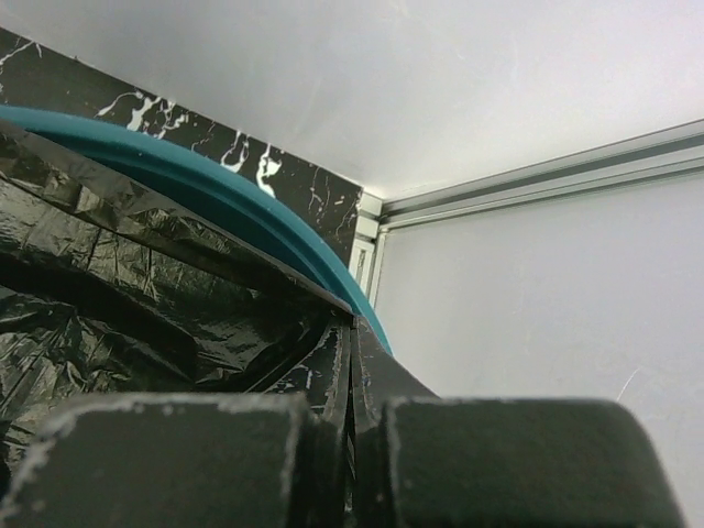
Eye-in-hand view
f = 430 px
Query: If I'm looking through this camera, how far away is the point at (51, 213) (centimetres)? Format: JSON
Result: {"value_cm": 13.7}
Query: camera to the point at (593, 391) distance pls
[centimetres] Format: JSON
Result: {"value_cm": 33.3}
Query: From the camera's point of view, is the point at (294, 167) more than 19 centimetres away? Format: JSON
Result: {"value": true}
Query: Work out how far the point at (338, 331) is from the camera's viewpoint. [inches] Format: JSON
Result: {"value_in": 4.9}
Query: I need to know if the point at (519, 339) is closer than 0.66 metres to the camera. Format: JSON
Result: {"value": true}
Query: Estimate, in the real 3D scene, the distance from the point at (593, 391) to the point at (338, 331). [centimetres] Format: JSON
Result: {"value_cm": 29.3}
